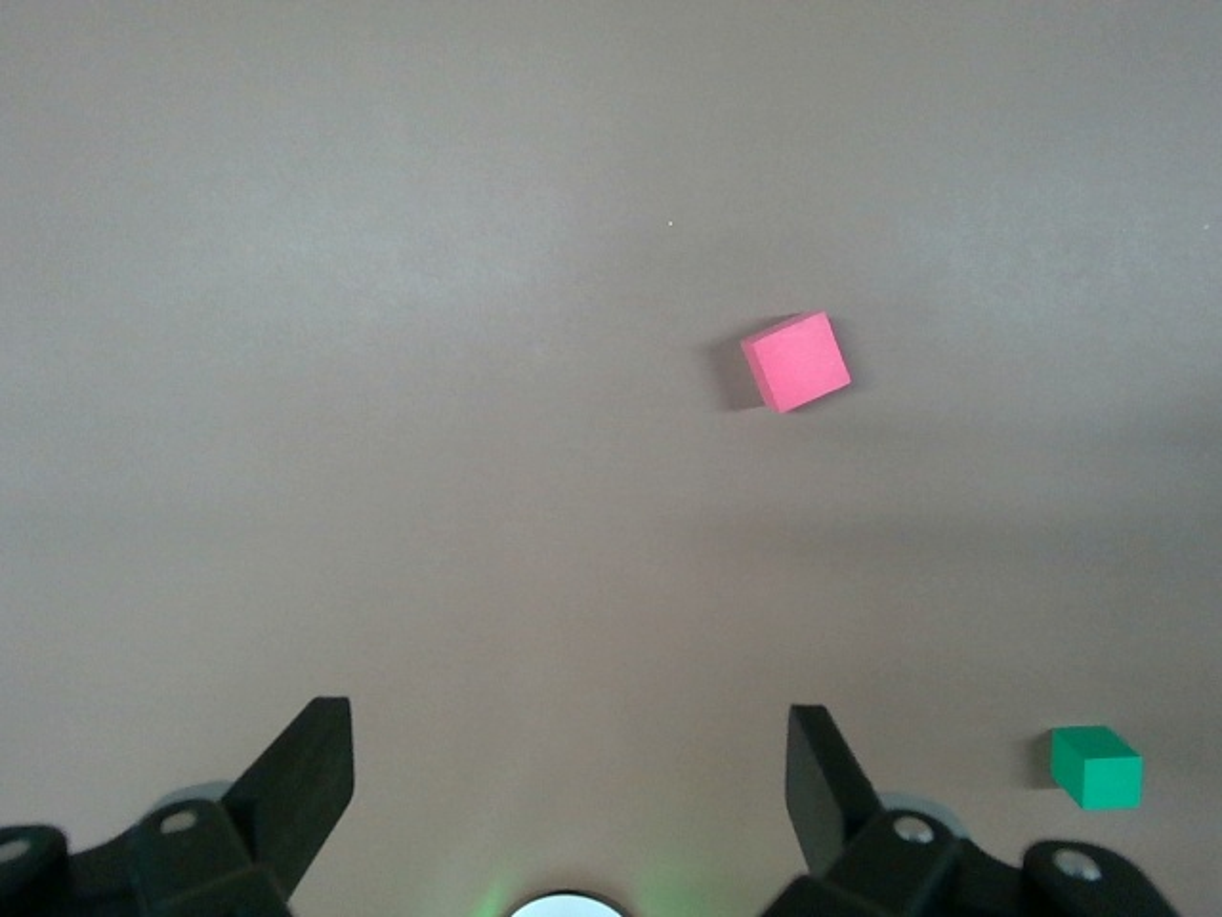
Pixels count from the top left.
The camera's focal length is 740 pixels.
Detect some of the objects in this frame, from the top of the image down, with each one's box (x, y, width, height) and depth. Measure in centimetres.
- pink cube: [741, 313, 109, 100]; 56.6 cm
- green cube: [1052, 726, 92, 84]; 63.6 cm

